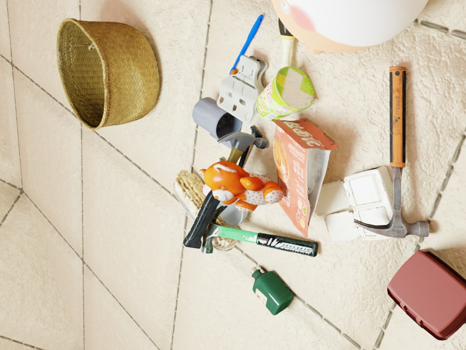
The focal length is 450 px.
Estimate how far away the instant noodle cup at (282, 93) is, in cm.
96.6
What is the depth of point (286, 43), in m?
0.915
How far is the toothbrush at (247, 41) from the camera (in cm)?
105.3
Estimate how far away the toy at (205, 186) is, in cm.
121.9
